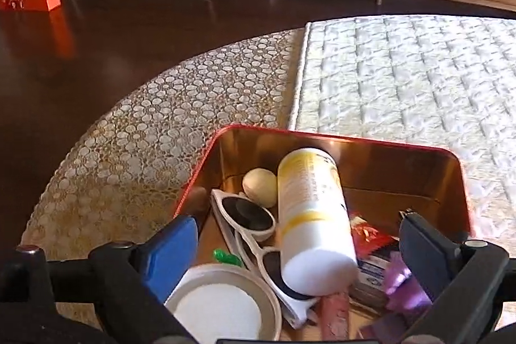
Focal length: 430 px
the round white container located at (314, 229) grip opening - 4 centimetres.
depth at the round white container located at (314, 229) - 24 centimetres.
